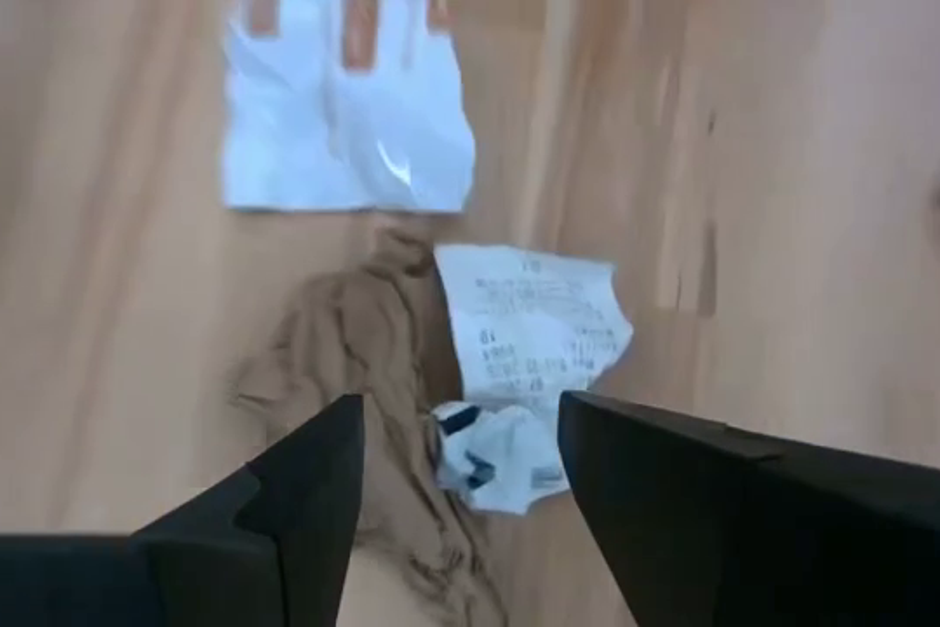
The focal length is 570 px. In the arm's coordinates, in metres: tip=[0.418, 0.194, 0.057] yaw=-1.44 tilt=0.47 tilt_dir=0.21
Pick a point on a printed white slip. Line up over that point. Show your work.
Printed white slip: pixel (526, 331)
Where the gripper would land: (455, 406)
Gap right in the picture ≈ 0.020 m
Gap up in the picture ≈ 0.020 m
Picture right, in the arm's axes = (cos(yaw), sin(yaw)) = (cos(-1.44), sin(-1.44)) = (0.130, -0.991)
Picture up, in the arm's axes = (-sin(yaw), cos(yaw)) = (0.991, 0.130)
Move = gap right × picture right + gap up × picture up = 0.020 × (0.130, -0.991) + 0.020 × (0.991, 0.130) = (0.022, -0.017) m
New position = tip + move = (0.418, 0.194) + (0.022, -0.017) = (0.440, 0.177) m
Length of the move = √(0.022² + (-0.017)²) = 0.028 m
Lined up to begin with (within 0.02 m)? 0.028 ≥ 0.02, so no
